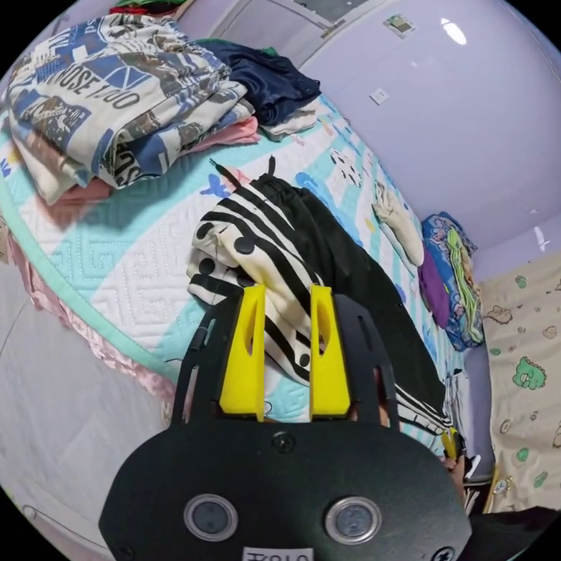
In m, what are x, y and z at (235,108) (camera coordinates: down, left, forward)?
(-0.286, 0.077, 0.260)

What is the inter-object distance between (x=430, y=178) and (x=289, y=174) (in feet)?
5.579

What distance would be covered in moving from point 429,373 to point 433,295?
17.09 inches

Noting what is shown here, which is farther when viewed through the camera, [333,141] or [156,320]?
[333,141]

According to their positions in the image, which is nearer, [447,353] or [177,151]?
[177,151]

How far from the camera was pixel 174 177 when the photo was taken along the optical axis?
0.779 ft

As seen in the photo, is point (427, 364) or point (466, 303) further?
point (466, 303)

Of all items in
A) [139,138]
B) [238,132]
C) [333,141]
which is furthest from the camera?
[333,141]

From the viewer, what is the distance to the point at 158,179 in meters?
0.221

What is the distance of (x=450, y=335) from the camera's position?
3.632 feet

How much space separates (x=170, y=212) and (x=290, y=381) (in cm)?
28.2

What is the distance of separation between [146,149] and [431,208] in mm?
2141

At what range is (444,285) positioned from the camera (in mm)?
1007

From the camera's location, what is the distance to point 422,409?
0.468 m

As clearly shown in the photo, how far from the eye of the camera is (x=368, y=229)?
0.651 meters

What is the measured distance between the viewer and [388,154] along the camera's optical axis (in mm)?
1359

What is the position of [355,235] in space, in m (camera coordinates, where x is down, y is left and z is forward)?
(-0.137, -0.225, 0.569)

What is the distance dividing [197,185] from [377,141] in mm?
1733

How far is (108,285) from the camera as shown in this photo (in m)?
0.172

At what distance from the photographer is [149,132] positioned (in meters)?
0.124

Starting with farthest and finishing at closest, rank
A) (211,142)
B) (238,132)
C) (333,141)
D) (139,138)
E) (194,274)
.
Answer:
(333,141), (238,132), (211,142), (194,274), (139,138)

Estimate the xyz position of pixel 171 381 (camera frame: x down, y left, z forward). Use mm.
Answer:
(120, 132, 203)

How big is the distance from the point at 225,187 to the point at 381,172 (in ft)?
4.825
